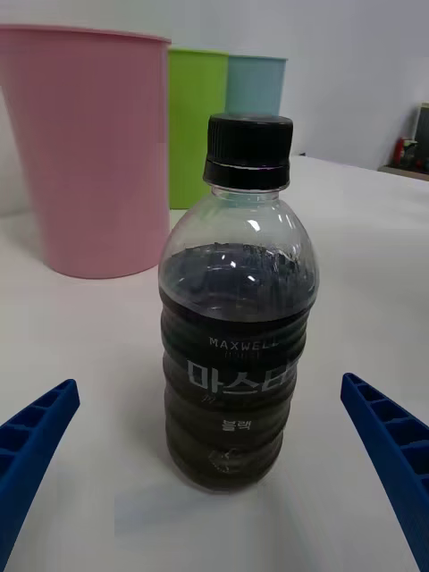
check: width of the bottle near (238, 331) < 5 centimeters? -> no
